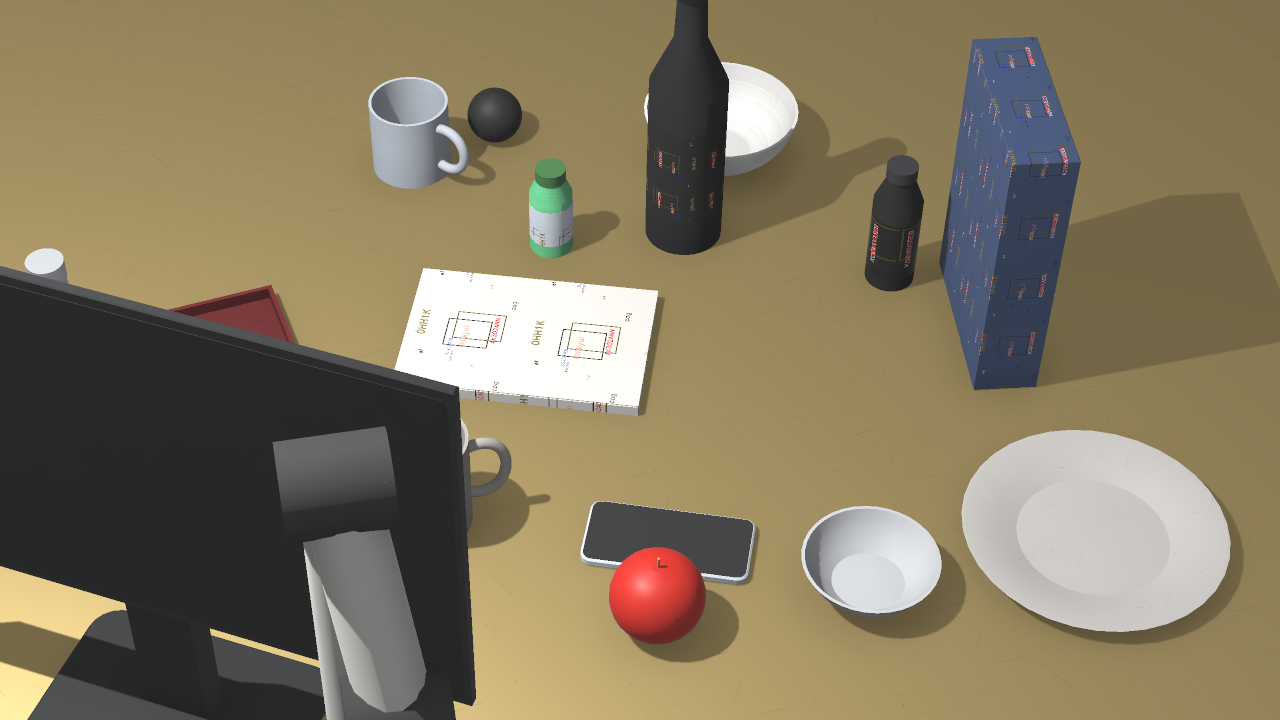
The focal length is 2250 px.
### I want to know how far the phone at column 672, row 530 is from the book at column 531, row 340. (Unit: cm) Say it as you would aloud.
twenty-seven centimetres

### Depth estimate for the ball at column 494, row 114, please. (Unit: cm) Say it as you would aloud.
two hundred thirty-one centimetres

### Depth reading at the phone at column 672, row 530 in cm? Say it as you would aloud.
one hundred ninety-seven centimetres

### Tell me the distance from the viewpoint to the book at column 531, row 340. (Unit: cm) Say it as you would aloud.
two hundred thirteen centimetres

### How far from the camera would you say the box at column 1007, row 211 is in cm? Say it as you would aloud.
one hundred ninety-five centimetres

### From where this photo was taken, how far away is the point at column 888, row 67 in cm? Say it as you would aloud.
two hundred forty-six centimetres

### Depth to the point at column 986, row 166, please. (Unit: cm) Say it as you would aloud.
two hundred one centimetres

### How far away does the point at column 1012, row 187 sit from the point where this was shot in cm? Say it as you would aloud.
one hundred ninety-three centimetres

